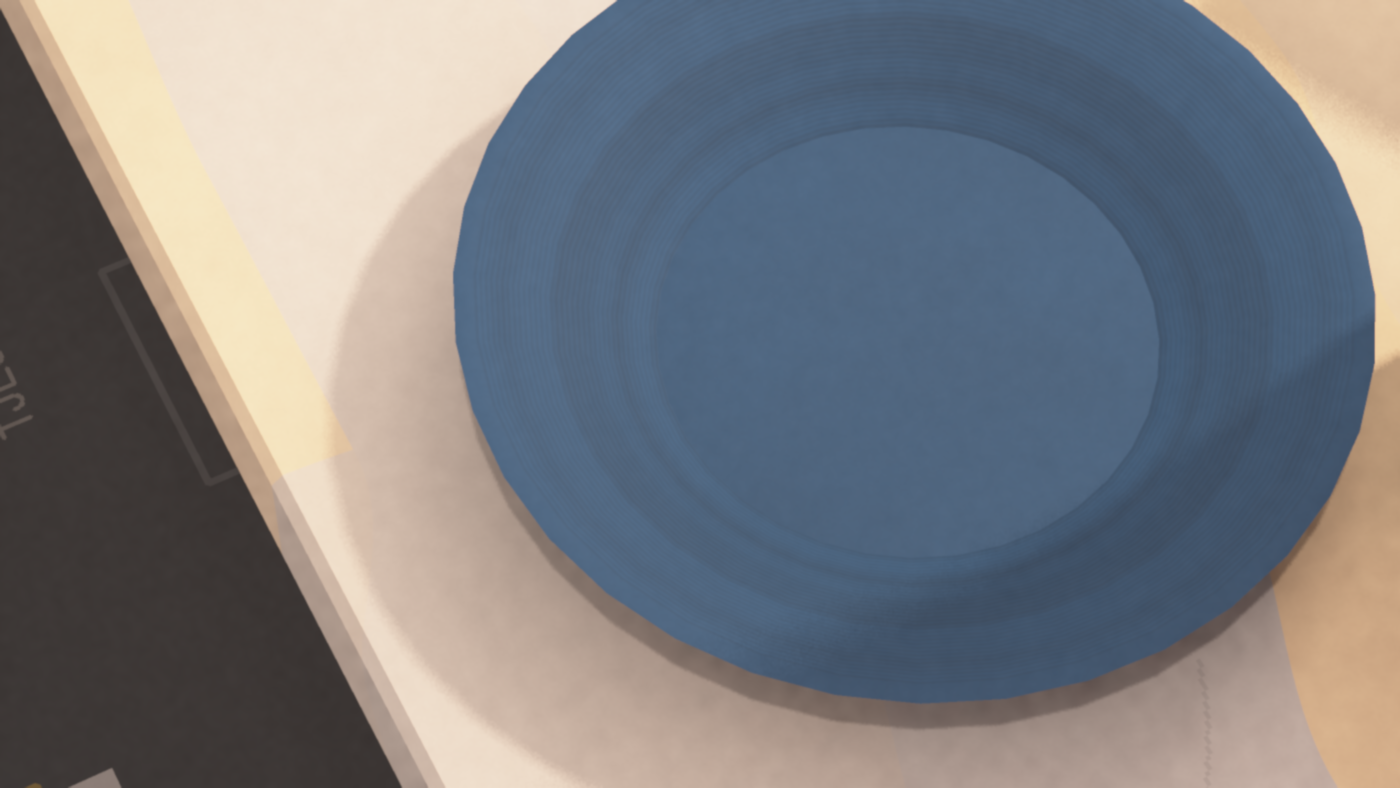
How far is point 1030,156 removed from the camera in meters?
0.565

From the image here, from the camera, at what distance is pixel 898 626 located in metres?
0.512

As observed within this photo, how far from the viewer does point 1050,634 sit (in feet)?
1.670

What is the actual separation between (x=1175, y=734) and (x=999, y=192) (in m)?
0.097

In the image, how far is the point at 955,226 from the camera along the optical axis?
1.832 ft

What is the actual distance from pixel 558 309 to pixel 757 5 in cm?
6.5

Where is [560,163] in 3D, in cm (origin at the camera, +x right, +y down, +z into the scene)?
(-2.2, -3.6, 55.0)

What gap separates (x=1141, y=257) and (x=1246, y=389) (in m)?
0.032

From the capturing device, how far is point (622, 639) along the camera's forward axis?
0.525 metres

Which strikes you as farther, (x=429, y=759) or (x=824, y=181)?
(x=824, y=181)

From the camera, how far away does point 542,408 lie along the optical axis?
52.7 centimetres

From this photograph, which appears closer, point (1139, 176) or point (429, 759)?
point (429, 759)

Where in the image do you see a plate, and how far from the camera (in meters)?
(915, 330), 0.548 meters

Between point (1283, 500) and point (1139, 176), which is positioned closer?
point (1283, 500)

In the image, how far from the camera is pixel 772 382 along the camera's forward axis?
0.543m

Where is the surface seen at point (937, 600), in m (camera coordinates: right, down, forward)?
(0.035, 0.031, 0.518)

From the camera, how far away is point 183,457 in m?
1.355

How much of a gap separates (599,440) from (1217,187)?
0.108 meters
